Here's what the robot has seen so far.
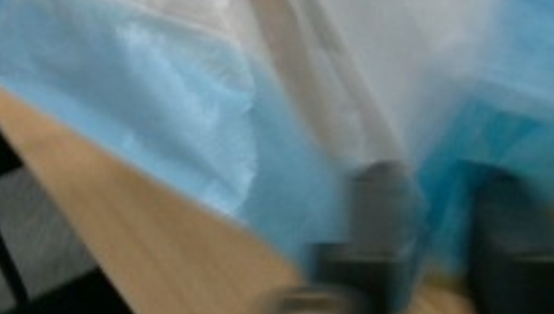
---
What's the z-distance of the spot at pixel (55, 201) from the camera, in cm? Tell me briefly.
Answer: 34.9 cm or so.
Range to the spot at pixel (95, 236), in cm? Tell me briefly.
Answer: Around 31.5 cm.
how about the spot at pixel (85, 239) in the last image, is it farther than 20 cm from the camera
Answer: yes
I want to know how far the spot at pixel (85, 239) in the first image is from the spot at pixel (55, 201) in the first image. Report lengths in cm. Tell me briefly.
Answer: 4.7 cm
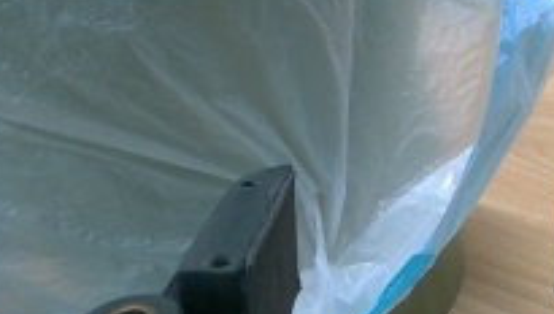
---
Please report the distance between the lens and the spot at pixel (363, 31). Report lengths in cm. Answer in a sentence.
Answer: I'd estimate 17.7 cm.
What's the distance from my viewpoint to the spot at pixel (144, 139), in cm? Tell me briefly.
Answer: Roughly 18.7 cm.
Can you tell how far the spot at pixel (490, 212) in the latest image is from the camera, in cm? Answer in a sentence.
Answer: That's 30.0 cm.
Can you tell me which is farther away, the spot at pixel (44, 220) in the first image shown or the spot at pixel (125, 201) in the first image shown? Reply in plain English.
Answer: The spot at pixel (44, 220) in the first image shown, by depth.
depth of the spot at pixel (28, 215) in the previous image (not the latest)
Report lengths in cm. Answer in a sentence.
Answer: Its depth is about 151.9 cm.
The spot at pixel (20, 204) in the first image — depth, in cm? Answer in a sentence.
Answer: The spot at pixel (20, 204) in the first image sits about 156.2 cm away.
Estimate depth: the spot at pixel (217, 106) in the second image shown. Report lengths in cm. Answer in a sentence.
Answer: Its depth is about 18.1 cm.
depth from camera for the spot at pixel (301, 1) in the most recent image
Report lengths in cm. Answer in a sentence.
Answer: The spot at pixel (301, 1) in the most recent image sits about 17.0 cm away.
